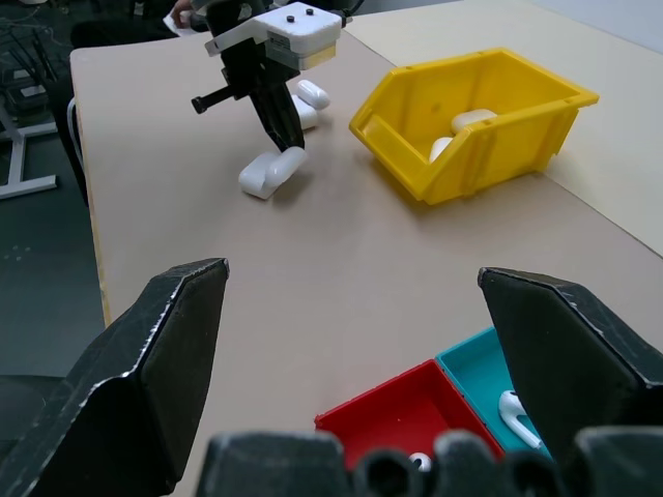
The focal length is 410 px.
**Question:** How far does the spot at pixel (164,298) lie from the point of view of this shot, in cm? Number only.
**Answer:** 7.0

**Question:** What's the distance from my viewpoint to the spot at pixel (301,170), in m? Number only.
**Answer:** 0.384

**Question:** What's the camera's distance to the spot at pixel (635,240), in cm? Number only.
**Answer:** 32.1

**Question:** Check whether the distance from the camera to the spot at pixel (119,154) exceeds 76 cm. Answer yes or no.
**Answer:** no

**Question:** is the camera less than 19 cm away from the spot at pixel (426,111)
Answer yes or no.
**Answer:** no

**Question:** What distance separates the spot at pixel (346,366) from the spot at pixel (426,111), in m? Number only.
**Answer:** 0.265

